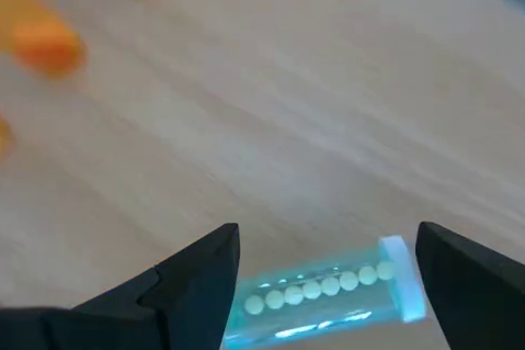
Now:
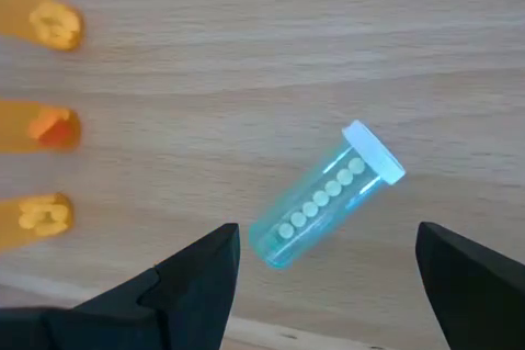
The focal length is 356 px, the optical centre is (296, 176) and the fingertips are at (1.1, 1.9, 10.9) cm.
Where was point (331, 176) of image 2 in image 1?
[332, 273]
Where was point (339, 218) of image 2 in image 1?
[329, 331]
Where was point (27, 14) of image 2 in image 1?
out of view
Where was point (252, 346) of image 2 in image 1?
out of view
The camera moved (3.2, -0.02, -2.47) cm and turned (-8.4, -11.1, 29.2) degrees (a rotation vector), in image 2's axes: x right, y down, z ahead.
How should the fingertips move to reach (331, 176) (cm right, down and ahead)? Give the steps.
Same point in image 1: (332, 273)
Lens distortion: small
Corrected for the turn = (332, 273) rotated by (8.4, 11.1, -29.2) degrees = (431, 176)
Parallax in x = 431 - 331 = 100 px
Pixels from centre = 431 - 296 = 135 px
Depth = (focal length * move right - pixels from centre * move ahead) / parallax = (356 * 3.2 - 135 * (-2.47)) / 100 = (1139.2 - (-333.45)) / 100 = 1472.65 / 100 = 14.7 cm
Right of the camera = (x - centre x) * depth / focal length = (331 - 296) * 14.7 / 356 = 1.4 cm
Down from the camera = (y - centre y) * depth / focal length = (176 - 176) * 14.7 / 356 = 0.0 cm
From the fingertips = (right, down, depth) - fingertips = (1.4, 0.0, 14.7) - (1.1, 1.9, 10.9) = (0.3, -1.9, 3.8) cm
Would the fingertips close on that exact spot? no
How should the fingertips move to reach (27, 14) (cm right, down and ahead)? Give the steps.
Same point in image 1: out of view, so can't triangulate
Estimated depth: about 14.7 cm
Right of the camera: about -11.3 cm
Down from the camera: about -6.8 cm
From the fingertips = (right, down, depth) - fingertips = (-11.3, -6.8, 14.7) - (1.1, 1.9, 10.9) = (-12.4, -8.7, 3.8) cm
Would the fingertips close on that exact spot? no
